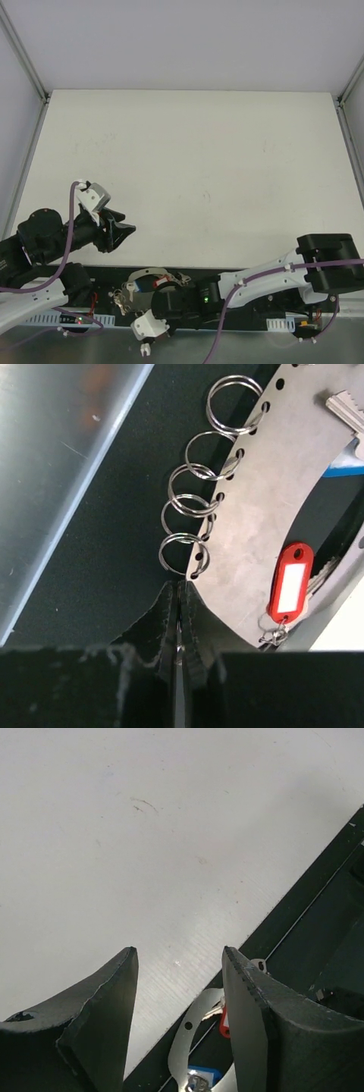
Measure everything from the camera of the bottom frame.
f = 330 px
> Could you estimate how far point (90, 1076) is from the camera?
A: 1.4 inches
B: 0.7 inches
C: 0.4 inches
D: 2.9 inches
D
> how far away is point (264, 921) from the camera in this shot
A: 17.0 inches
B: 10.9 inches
A
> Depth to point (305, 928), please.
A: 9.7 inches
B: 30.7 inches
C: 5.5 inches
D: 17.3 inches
D
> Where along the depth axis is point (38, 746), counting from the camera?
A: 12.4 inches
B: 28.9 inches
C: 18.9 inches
C
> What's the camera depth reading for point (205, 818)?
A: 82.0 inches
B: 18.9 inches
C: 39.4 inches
B
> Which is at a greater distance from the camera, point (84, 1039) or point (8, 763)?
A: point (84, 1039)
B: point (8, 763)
B
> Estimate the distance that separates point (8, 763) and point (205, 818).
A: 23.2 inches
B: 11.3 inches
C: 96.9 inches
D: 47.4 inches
B
